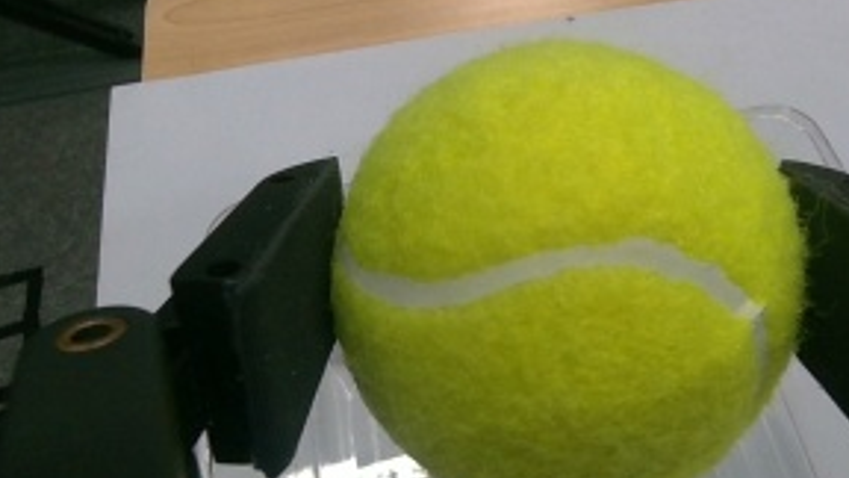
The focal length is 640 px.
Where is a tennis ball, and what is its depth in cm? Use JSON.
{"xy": [570, 252], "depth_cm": 7.8}
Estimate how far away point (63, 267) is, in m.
0.998
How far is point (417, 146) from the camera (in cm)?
8.8
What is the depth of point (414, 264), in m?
0.085
